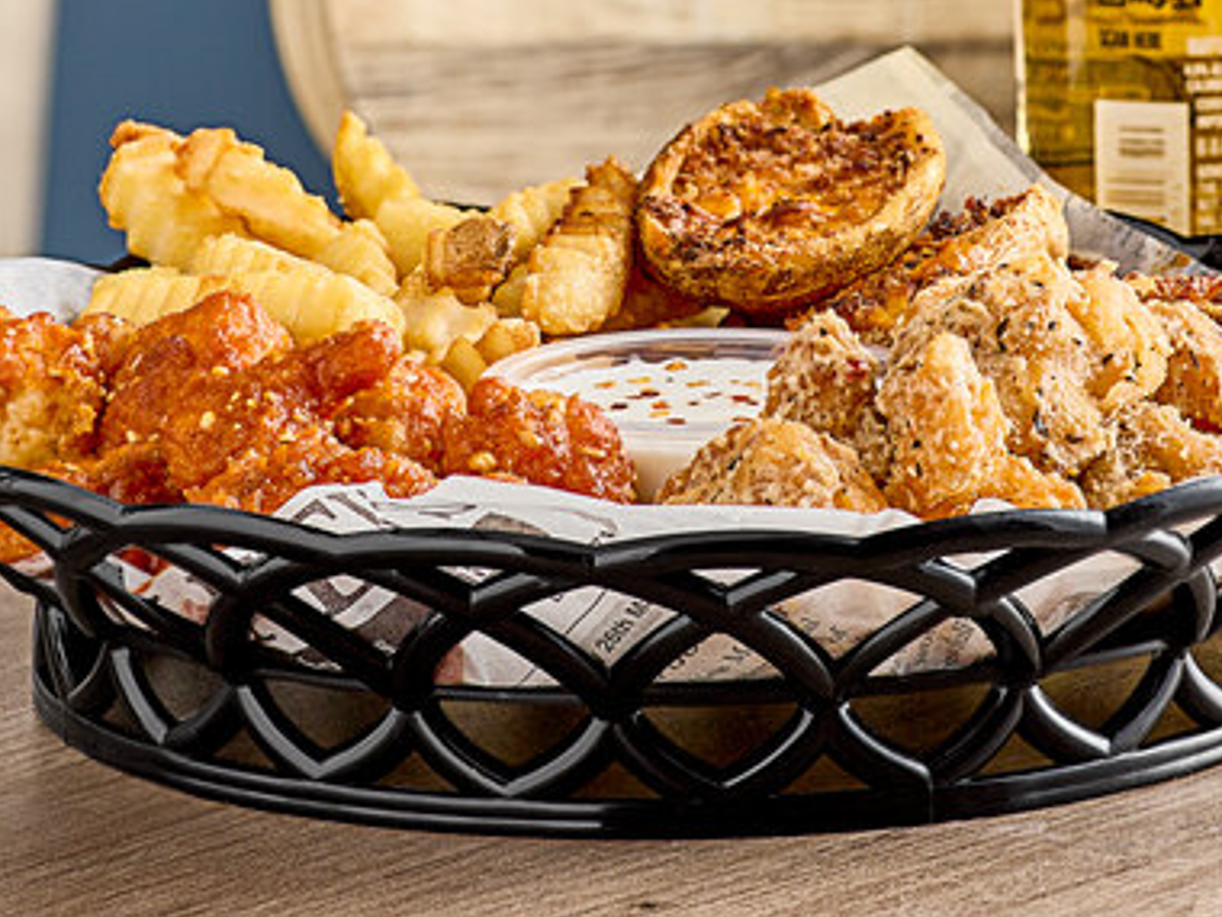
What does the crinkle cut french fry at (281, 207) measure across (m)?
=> 0.014 m
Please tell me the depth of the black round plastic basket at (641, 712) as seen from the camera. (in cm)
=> 87.4 cm
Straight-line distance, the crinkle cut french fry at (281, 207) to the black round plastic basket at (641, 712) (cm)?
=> 16.6 cm
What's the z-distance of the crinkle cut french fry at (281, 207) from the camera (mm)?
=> 1002 mm
